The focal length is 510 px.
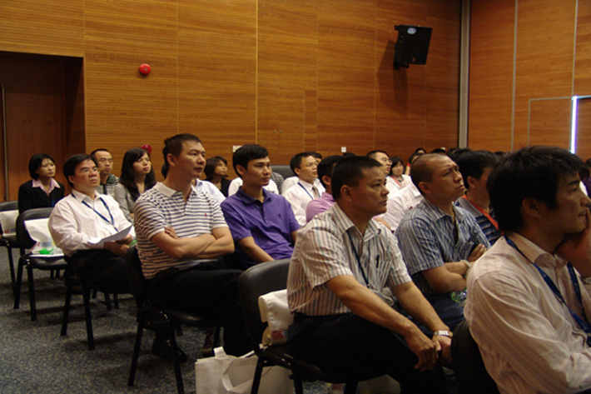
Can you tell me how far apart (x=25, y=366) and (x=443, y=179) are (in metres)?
2.57

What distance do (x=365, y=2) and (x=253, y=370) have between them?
906cm

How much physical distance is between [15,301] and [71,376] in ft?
5.37

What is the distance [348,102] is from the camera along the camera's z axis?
9.80m

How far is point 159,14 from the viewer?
7637mm

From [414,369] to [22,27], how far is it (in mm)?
6787

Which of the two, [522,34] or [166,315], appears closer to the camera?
[166,315]

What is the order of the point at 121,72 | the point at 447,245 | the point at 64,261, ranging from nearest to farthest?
the point at 447,245 < the point at 64,261 < the point at 121,72

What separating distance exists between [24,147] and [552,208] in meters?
7.71

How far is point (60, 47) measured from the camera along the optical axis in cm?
688

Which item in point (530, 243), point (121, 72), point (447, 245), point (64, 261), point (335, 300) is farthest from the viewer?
point (121, 72)

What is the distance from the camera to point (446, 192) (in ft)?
7.84

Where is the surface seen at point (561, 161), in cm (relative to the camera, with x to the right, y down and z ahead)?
(72, -10, 139)

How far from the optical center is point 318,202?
360 cm

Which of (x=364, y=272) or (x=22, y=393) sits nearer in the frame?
(x=364, y=272)

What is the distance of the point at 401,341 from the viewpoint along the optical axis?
1833 mm

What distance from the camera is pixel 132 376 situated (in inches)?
108

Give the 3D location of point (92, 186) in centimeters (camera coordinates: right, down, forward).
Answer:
(-146, -8, 370)

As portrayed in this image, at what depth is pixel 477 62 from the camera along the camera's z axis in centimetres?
1101

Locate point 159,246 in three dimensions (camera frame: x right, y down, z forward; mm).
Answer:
(-713, 262, 2695)

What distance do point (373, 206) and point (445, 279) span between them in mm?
478

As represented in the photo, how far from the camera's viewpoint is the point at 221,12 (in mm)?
8133

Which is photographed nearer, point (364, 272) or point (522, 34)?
point (364, 272)
